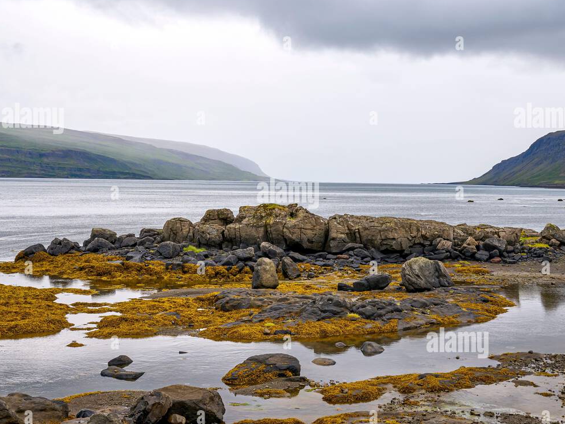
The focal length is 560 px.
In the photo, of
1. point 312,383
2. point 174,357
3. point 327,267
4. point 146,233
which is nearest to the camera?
point 312,383

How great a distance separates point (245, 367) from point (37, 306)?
1560cm

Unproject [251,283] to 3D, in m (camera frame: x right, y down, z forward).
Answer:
(-2.14, 4.93, 38.23)

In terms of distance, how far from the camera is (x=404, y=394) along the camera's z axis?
1624cm

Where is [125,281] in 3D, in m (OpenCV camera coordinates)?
(-11.15, 4.96, 39.51)

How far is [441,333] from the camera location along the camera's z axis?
24260mm

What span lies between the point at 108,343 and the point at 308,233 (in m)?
30.4

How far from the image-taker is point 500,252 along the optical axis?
160 feet

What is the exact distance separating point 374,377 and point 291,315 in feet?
28.5

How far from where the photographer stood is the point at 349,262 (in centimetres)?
4639

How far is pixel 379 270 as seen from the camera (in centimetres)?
4414

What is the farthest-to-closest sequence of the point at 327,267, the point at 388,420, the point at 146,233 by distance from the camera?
the point at 146,233, the point at 327,267, the point at 388,420

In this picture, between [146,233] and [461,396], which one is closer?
[461,396]

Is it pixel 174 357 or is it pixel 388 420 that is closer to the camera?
pixel 388 420

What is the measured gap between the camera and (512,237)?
52.7 m

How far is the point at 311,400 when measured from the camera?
15958 millimetres

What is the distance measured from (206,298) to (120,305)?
15.3 ft

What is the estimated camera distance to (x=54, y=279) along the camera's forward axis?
40.7m

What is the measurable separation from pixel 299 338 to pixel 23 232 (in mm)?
63711

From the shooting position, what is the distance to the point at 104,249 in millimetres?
52244

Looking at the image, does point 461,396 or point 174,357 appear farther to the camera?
point 174,357

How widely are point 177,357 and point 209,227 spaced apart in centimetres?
3378

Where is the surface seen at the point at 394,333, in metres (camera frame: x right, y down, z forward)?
(4.93, 5.36, 24.26)
